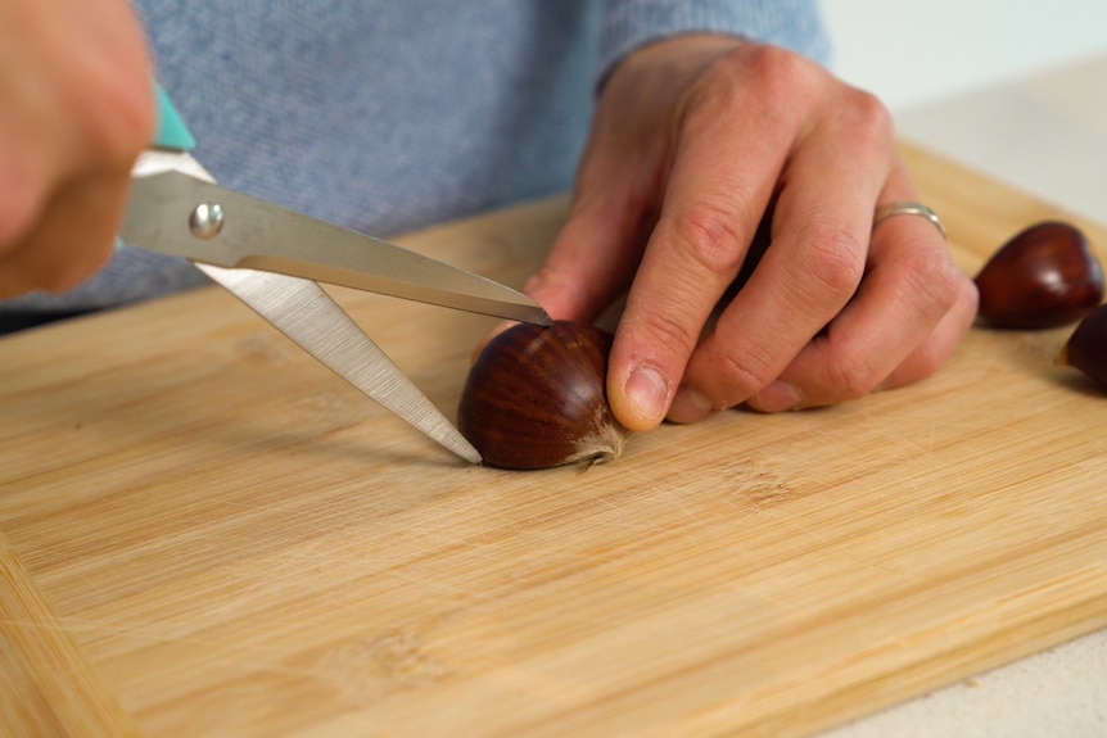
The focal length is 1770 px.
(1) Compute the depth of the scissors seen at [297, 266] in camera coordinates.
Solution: about 380mm
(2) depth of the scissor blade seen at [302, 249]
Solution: about 379mm
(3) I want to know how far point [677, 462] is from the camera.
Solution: about 414mm
